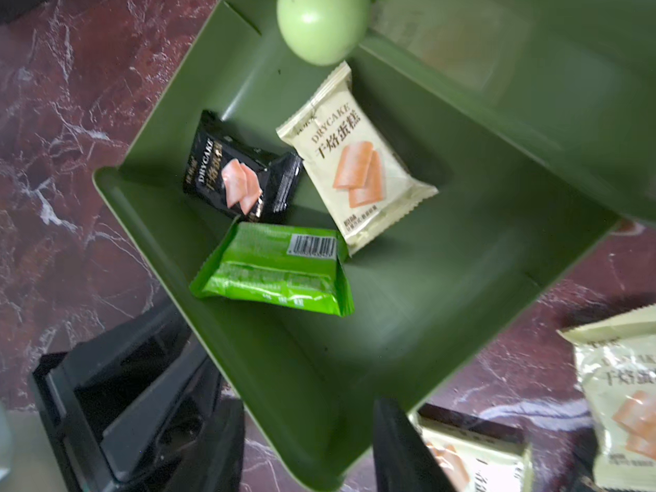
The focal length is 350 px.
The tool-frame vertical offset from the gripper line to the pale yellow packet at (x=653, y=456) comes out to 11cm down.
Lining the jaws up with the black packet at (x=215, y=150) requires a translation of 6cm left and 2cm up.
The straight-line distance between the gripper tips and the bright green packet at (x=278, y=265) is 9cm.
The left/right gap between the gripper fingers and the pale yellow packet at (x=653, y=456) measures 19cm right.
